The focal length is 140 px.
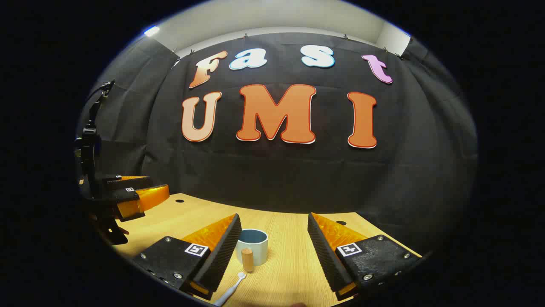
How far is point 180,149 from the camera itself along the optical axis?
2.309 ft

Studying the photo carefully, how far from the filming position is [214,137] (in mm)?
650

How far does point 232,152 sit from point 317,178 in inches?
16.66

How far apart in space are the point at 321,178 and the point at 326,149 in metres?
0.15

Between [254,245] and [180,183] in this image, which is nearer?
[254,245]

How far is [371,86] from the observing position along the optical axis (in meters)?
0.48

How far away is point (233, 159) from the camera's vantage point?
643 millimetres

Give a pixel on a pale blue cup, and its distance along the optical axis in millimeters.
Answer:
(254,247), 206 millimeters

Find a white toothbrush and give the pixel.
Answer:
(232, 291)

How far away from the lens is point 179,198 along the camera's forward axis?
0.63m

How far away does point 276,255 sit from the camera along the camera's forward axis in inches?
10.71

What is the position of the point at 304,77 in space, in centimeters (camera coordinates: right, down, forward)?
(15.0, -43.7, 53.8)

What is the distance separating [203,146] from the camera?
668 millimetres

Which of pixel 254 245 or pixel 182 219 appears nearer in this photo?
pixel 254 245

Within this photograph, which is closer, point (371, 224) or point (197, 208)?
point (371, 224)

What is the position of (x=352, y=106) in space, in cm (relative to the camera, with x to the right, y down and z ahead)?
(36.9, -27.0, 51.5)

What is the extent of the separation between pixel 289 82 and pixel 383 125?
0.52 meters

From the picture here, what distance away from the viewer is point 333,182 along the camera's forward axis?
1.883 feet

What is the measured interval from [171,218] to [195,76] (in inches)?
37.16
